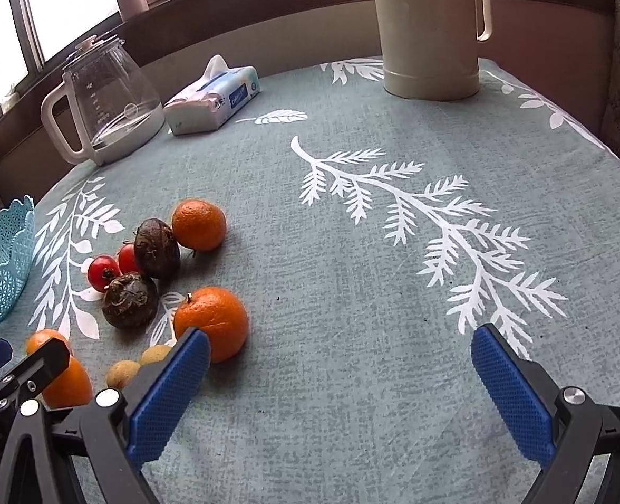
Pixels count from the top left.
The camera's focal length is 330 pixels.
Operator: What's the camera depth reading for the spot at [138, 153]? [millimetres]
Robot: approximately 417 mm
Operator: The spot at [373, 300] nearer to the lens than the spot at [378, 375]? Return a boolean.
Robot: false
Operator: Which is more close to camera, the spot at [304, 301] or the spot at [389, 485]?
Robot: the spot at [389, 485]
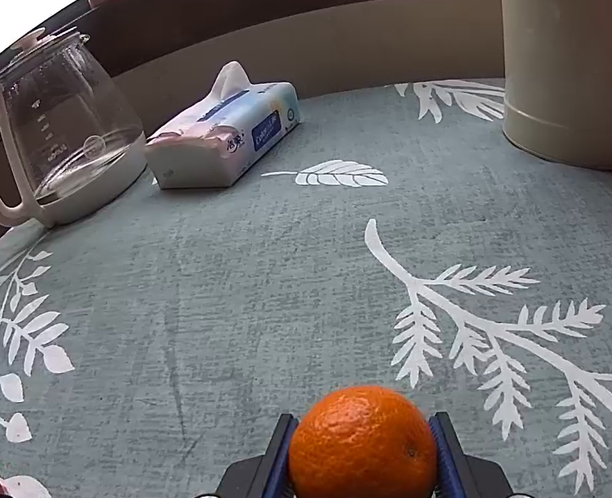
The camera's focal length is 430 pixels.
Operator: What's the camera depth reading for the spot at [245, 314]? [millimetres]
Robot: approximately 212 mm
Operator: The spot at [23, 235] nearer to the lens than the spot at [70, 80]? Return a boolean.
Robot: false
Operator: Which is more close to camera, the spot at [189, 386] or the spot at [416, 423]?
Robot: the spot at [416, 423]
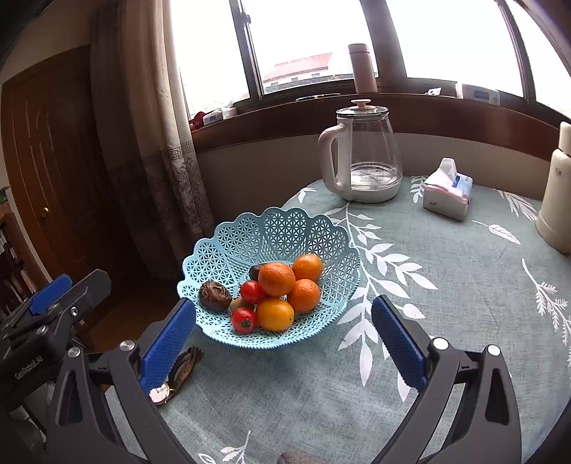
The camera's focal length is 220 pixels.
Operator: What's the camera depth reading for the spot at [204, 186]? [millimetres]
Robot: approximately 1027 mm
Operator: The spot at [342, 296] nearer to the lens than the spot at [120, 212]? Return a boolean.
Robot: true
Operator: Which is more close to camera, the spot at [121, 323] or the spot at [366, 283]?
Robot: the spot at [366, 283]
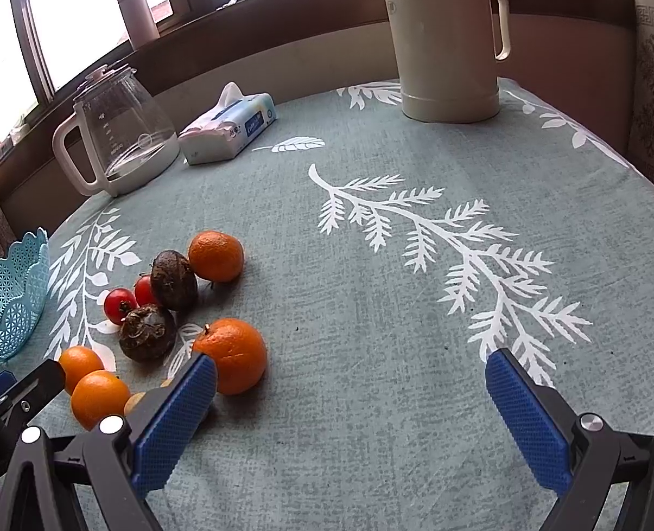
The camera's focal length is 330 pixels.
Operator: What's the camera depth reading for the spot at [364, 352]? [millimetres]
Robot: approximately 162 mm
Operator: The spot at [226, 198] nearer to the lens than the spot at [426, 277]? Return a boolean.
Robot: false
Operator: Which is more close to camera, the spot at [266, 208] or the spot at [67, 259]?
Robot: the spot at [266, 208]
